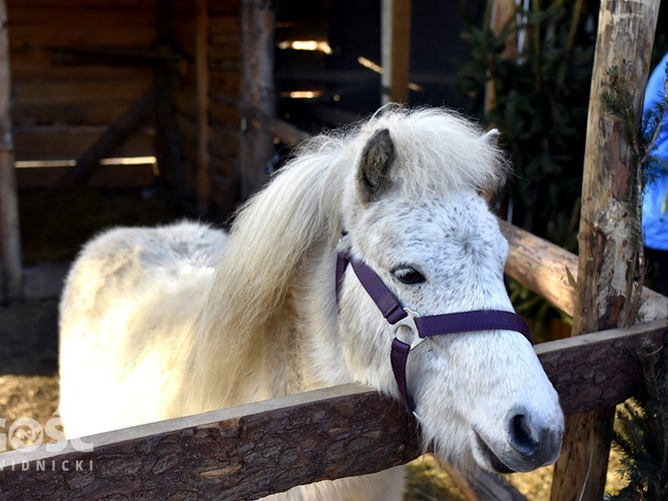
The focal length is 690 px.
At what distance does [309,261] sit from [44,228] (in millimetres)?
5698

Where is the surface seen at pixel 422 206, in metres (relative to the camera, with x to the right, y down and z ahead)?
(0.19, -0.09, 1.51)

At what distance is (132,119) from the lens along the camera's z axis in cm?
802

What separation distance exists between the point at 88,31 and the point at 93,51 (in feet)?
0.90

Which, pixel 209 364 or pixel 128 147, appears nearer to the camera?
pixel 209 364

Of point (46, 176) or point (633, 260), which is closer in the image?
point (633, 260)

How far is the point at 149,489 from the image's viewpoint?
1279mm

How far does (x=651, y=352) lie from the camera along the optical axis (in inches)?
70.7

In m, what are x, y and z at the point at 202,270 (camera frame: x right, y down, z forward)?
(-0.51, 0.08, 2.70)

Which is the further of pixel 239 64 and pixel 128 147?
pixel 128 147

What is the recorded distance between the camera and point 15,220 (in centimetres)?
543

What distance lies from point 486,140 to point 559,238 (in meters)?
2.07

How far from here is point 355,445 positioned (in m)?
1.48

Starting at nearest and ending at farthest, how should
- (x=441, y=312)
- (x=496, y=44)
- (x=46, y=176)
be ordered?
(x=441, y=312)
(x=496, y=44)
(x=46, y=176)

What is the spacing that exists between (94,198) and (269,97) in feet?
8.82

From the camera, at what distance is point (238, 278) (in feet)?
5.64

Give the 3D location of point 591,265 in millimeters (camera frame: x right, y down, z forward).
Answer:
(700, 39, 1902)

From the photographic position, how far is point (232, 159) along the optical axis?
6.84m

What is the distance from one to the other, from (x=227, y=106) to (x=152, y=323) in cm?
489

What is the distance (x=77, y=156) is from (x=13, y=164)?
2.80 metres

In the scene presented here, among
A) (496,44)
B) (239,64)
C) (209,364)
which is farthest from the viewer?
(239,64)

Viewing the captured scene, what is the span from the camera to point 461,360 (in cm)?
139

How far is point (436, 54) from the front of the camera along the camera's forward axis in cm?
608
